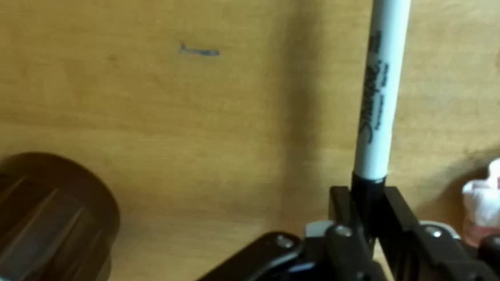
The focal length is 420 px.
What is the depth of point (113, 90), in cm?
16.2
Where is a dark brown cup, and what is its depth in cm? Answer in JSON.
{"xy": [37, 220], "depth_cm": 13.5}
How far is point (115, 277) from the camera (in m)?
0.208
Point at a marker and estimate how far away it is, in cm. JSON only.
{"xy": [383, 78], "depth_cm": 13.8}
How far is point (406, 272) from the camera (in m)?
0.133
